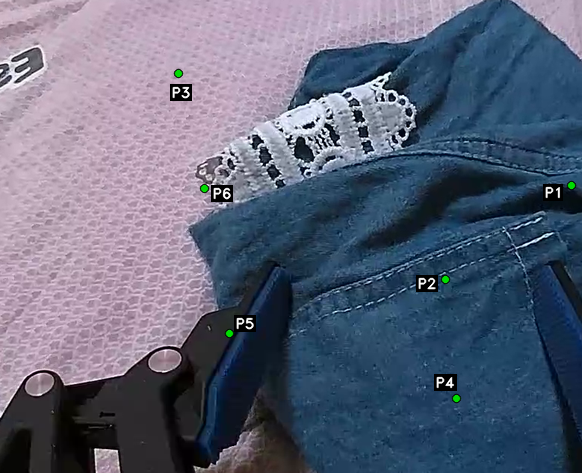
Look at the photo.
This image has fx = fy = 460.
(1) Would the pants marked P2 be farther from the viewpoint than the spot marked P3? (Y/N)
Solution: N
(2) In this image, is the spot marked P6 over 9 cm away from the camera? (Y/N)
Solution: Y
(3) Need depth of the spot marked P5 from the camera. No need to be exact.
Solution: 9 cm
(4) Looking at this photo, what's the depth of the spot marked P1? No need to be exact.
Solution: 11 cm
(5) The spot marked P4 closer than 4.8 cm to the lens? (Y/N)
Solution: N
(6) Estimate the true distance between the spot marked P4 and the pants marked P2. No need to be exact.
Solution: 3 cm
